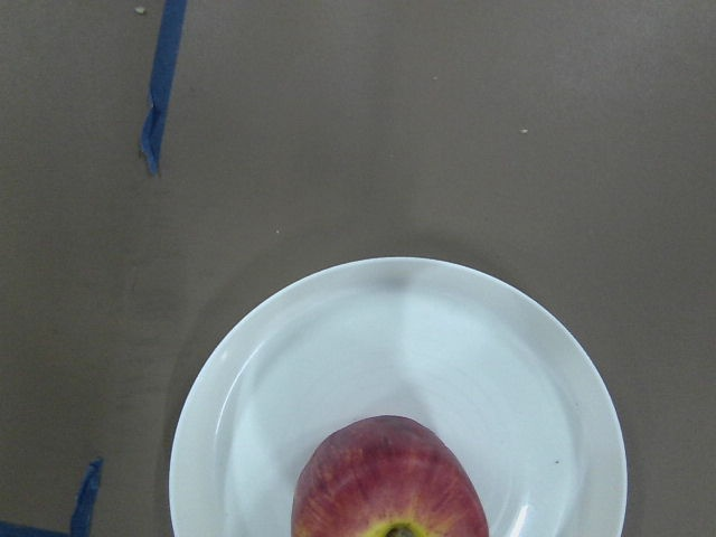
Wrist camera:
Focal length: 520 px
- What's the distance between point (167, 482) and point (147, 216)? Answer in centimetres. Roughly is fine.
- approx. 12 centimetres
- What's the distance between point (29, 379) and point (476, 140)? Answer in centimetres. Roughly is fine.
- approx. 23 centimetres
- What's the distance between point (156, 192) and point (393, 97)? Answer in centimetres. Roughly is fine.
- approx. 11 centimetres
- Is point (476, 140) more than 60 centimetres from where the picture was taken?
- no
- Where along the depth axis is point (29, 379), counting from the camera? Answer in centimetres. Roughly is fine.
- approx. 23 centimetres
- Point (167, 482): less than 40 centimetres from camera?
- yes
